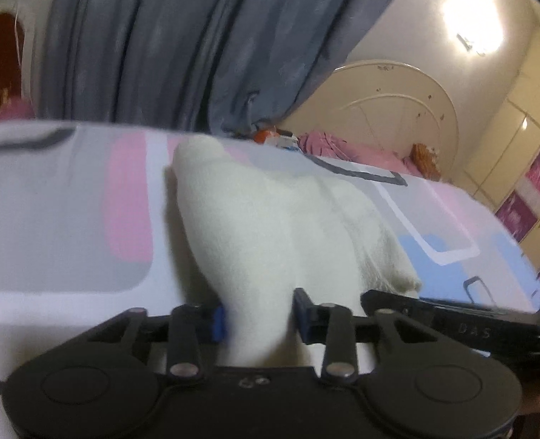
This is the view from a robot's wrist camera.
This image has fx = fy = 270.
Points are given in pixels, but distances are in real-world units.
Next, the distance between point x=284, y=98 and point x=191, y=48. 458 mm.
Taking depth into account, what's the distance between point x=103, y=283 and point x=372, y=150? 1698 mm.
Is the distance from the camera to point x=103, y=283 smaller than the distance from the camera to point x=372, y=150? Yes.
